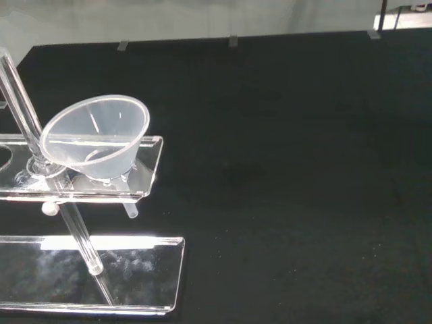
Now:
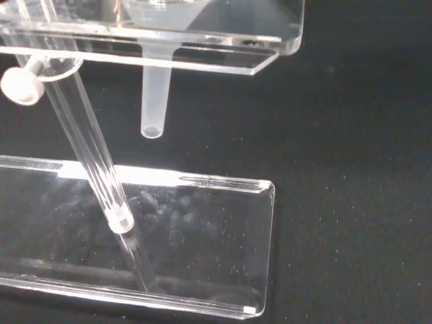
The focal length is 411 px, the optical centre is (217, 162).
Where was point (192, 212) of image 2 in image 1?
[137, 259]
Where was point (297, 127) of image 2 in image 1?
[201, 202]
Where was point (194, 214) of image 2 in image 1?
[138, 260]
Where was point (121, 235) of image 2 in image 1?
[95, 275]
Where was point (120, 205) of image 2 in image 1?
[94, 258]
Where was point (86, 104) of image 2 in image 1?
[75, 208]
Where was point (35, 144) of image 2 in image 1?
[41, 227]
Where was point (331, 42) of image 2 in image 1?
[227, 145]
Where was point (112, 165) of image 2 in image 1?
[89, 236]
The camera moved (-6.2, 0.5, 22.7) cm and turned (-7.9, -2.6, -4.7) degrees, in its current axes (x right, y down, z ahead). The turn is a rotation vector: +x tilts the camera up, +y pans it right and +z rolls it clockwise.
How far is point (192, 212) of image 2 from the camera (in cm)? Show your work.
Same point in image 1: (137, 259)
Lens distortion: small
Without the rotation = (137, 259) rotated by (7.9, 2.6, 4.7) degrees = (153, 194)
Disparity in x = 153 - 192 = -39 px
Pixels from centre = 153 - 217 = -64 px
Depth = (focal length * move right - pixels from centre * move ahead) / disparity = (411 * (-6.2) - (-64) * 22.7) / (-39) = (-2548.2 - (-1452.8)) / (-39) = -1095.4 / (-39) = 28.1 cm
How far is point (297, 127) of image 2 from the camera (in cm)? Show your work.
Same point in image 1: (201, 202)
Lens distortion: small
Without the rotation = (201, 202) rotated by (7.9, 2.6, 4.7) degrees = (219, 145)
Disparity in x = 219 - 297 = -78 px
Pixels from centre = 219 - 217 = 2 px
Depth = (focal length * move right - pixels from centre * move ahead) / disparity = (411 * (-6.2) - 2 * 22.7) / (-78) = (-2548.2 - 45.4) / (-78) = -2593.6 / (-78) = 33.3 cm
